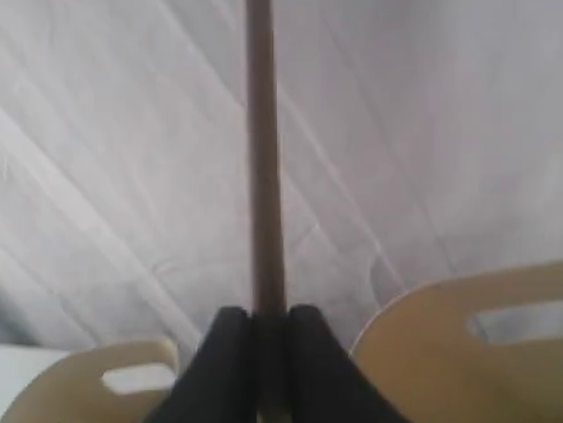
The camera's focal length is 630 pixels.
Query: Say whether the spot at (170,84) is located less than 200mm from the camera that shot this. (Y/N)
Result: N
Query: Say whether the spot at (243,130) is located less than 200mm from the camera that shot this. (Y/N)
Result: N
Query: Say whether the spot at (65,191) is located less than 510mm from the camera that shot this. (Y/N)
Result: N
Query: Say whether the spot at (24,47) is located less than 200mm from the camera that shot this. (Y/N)
Result: N
Query: Say whether the spot at (54,166) is located less than 410mm from the camera that shot this. (Y/N)
Result: N
Query: Say whether the spot at (555,38) is located less than 700mm from the camera that shot this. (Y/N)
Result: Y
Query: camera to the spot at (176,240) distance pls
Use mm.
Result: 627mm
